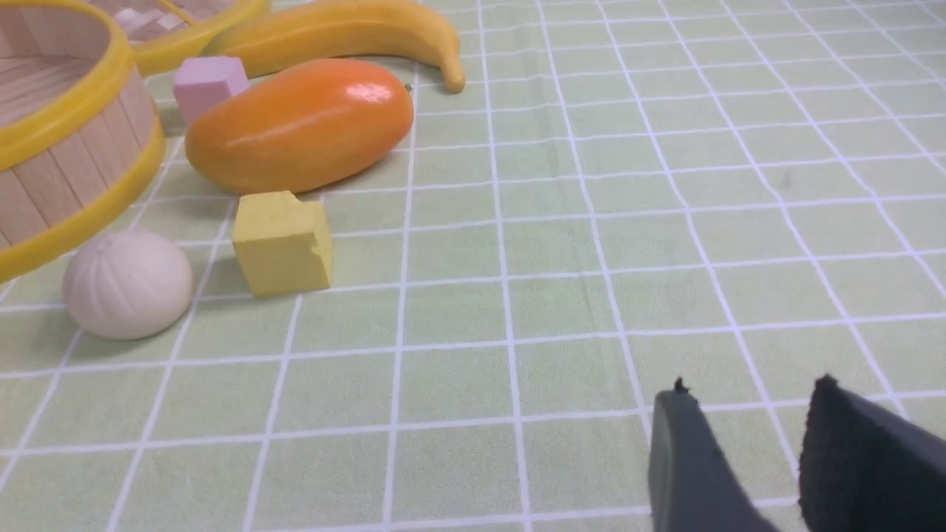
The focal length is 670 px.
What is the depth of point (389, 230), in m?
0.35
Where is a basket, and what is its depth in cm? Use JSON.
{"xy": [80, 124], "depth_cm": 33.5}
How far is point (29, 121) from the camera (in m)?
0.31
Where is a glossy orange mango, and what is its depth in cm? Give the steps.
Position in the image: (316, 123)
Edges: (194, 167), (408, 90)
Size in pixels = √((408 - 194)² + (167 - 90)²) = 227 px
Real size ≈ 12.2 cm
Depth = focal length · real size / size in pixels = 670 · 12.2 / 227 = 36.0 cm
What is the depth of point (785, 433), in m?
0.25
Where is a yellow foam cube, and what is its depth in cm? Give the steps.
Position in the image: (281, 226)
Edges: (275, 192), (288, 293)
Size in pixels = √((288 - 275)² + (293 - 192)²) = 102 px
Real size ≈ 4.8 cm
Depth = focal length · real size / size in pixels = 670 · 4.8 / 102 = 31.5 cm
